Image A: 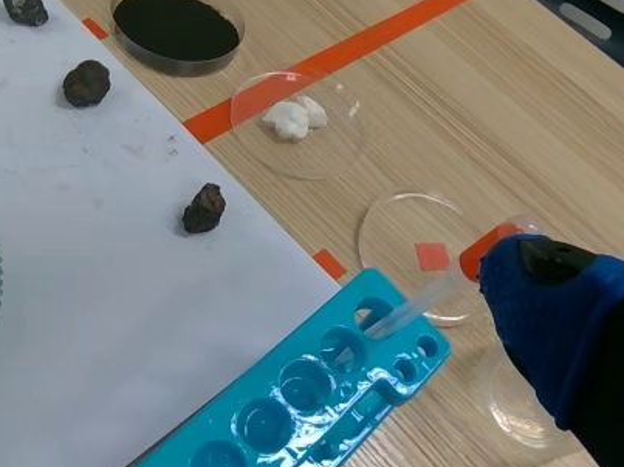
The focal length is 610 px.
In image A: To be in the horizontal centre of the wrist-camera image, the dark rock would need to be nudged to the right.
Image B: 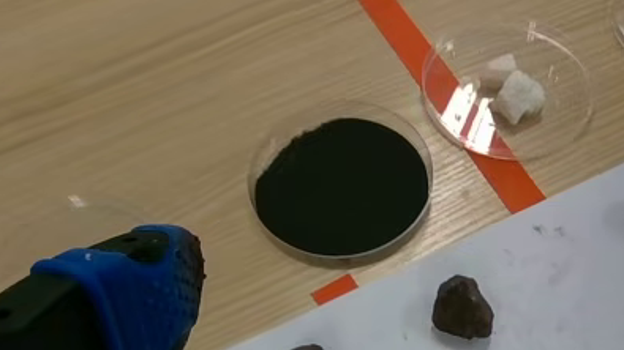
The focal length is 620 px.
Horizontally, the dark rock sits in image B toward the right.
